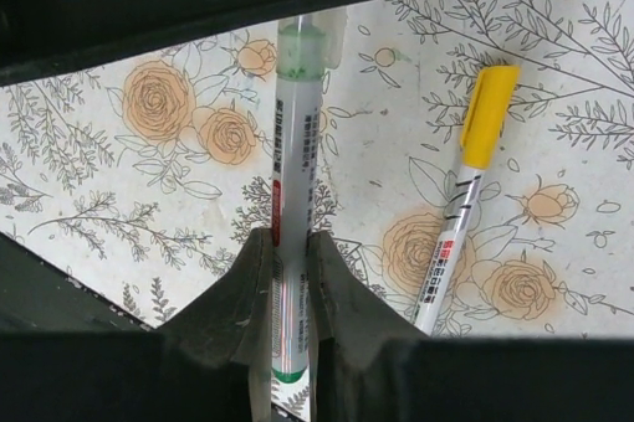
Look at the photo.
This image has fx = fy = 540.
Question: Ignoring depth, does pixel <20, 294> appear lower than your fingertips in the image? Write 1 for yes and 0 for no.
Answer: 1

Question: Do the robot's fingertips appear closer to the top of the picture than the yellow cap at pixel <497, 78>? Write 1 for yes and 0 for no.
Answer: 0

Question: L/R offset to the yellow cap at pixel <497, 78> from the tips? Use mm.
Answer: 78mm right

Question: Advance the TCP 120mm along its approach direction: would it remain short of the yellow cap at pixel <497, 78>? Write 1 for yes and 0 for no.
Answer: 0

